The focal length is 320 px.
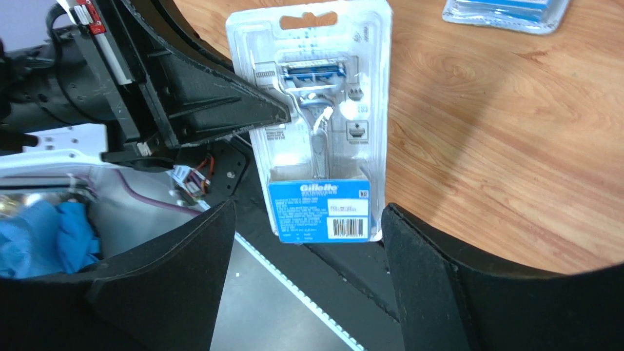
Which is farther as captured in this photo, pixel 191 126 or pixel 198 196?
pixel 198 196

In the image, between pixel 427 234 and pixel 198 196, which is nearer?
pixel 427 234

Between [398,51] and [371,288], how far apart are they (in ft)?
0.903

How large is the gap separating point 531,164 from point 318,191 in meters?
0.214

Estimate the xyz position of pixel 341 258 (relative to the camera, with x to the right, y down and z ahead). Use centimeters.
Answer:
(4.1, 10.4, 38.8)

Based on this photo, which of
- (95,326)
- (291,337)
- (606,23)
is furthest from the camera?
(291,337)

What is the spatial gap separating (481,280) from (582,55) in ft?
1.050

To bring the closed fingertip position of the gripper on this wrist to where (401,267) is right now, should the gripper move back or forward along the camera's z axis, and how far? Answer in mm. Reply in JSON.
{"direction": "back", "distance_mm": 31}

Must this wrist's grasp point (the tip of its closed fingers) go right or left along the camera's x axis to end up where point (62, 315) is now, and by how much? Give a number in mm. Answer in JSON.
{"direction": "left", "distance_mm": 40}

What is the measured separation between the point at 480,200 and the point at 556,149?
0.257 ft

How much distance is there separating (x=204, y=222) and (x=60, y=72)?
167 millimetres

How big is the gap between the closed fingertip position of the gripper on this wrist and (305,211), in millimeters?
86

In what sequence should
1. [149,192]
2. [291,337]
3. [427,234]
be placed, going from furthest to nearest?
[149,192] > [291,337] > [427,234]

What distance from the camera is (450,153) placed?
0.328 metres

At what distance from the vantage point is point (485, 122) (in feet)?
1.022

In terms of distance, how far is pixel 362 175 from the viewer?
228mm

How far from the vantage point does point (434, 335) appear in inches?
3.47

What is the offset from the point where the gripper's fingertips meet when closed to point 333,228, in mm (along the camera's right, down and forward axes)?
(20, 24, 89)

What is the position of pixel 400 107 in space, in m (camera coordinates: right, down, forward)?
(0.104, -0.076, 0.355)

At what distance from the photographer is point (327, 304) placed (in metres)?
0.394

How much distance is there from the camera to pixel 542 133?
28.8 centimetres

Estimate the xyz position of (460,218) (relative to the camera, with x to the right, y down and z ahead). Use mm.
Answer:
(158, 45, 323)

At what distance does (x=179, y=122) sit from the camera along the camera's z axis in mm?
214

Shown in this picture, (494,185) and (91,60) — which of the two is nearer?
(91,60)

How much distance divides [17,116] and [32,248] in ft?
1.729

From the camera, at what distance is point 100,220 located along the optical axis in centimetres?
67.6

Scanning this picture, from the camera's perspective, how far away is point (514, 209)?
0.982 feet
